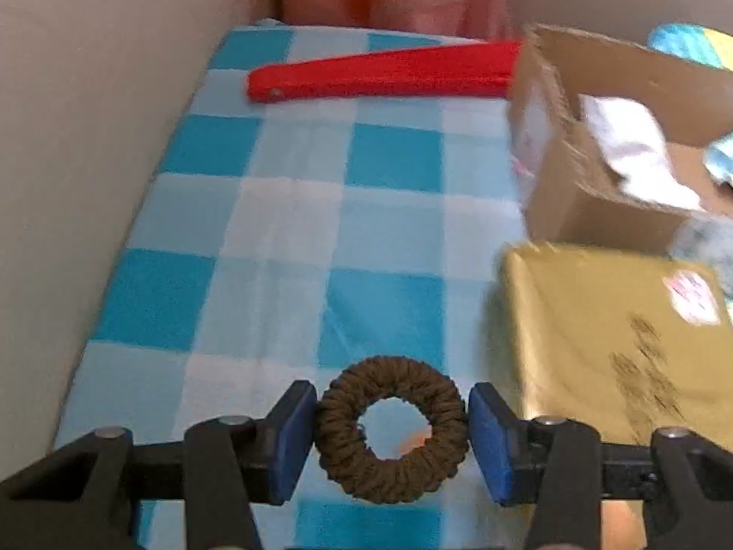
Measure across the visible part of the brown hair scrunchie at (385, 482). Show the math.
Actual size ≈ 3.8 cm
Edges: (391, 356), (391, 503)
Size in the image = 503 - 356 = 147 px
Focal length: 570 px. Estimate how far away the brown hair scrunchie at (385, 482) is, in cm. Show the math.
Depth = focal length · actual size / size in the image = 570 · 3.8 / 147 = 14.7 cm
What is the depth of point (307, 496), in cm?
20.2
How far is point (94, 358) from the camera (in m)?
0.23
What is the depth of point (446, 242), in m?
0.29
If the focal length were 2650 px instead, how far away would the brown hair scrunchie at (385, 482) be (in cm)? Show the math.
Depth = focal length · actual size / size in the image = 2650 · 3.8 / 147 = 68.5 cm
